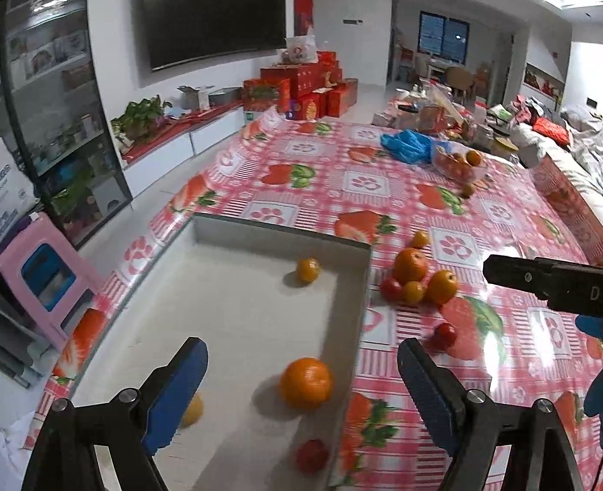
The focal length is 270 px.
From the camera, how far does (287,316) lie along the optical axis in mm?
242

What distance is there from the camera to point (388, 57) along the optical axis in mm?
3639

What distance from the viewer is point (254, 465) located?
143mm

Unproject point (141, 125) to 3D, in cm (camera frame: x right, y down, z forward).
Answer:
(-97.7, -76.1, 132.8)

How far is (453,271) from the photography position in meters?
0.29

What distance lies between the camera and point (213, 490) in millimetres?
124

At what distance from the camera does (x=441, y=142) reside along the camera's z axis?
1.620ft

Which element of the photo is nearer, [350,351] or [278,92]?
[350,351]

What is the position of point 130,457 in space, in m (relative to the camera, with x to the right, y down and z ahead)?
(-0.043, 0.051, 0.040)

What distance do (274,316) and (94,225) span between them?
1.44 m

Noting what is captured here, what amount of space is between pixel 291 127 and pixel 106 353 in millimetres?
613

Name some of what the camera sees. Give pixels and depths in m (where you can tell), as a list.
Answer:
- red tomato (312, 455): 0.139 m
- yellow fruit (193, 409)
- white tray (230, 318): 0.239 m
- pink stool (45, 281)

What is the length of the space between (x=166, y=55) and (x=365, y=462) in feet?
6.68

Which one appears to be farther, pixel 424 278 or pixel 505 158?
pixel 505 158

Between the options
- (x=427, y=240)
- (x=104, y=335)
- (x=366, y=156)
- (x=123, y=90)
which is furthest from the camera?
(x=123, y=90)

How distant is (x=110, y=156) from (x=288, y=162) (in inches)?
48.41

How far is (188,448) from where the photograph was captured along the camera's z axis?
147 millimetres

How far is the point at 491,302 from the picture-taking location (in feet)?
0.82
